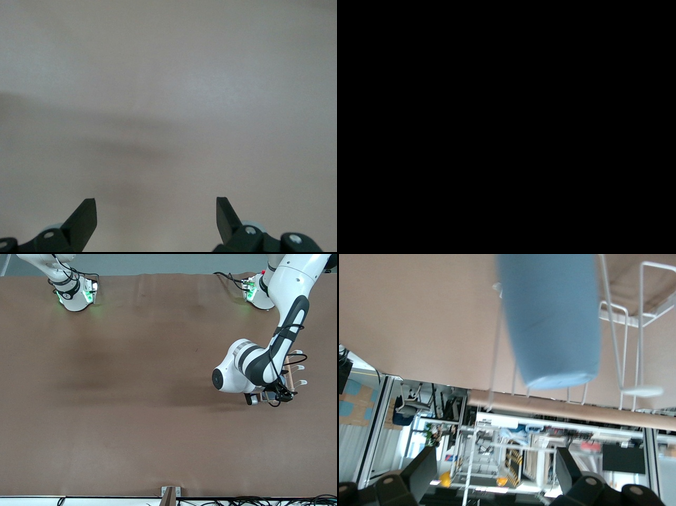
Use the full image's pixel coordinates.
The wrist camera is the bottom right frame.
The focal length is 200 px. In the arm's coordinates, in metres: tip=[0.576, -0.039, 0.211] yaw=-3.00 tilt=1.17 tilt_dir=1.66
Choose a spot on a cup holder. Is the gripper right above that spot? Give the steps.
Cup holder: pixel (626, 333)
Spot straight below the gripper: (502, 406)
Offset right in the image ≈ 0.175 m
Offset up in the image ≈ -0.112 m, after correcting for the viewing angle (in raw pixels, the point is above the landing spot)
Image right, in the arm's axes = (cos(yaw), sin(yaw)) = (cos(-3.00), sin(-3.00)) = (-0.990, -0.141)
Image up, in the arm's axes = (-sin(yaw), cos(yaw)) = (0.141, -0.990)
Move = offset right × image right + offset up × image up = 0.175 × (-0.990, -0.141) + (-0.112) × (0.141, -0.990) = (-0.189, 0.086) m
Goal = tip + move = (0.576, -0.039) + (-0.189, 0.086) = (0.387, 0.047) m
Distance to move = √((-0.189)² + 0.086²) = 0.208 m
Lined up (within 0.02 m)? 0.208 ≥ 0.02, so no
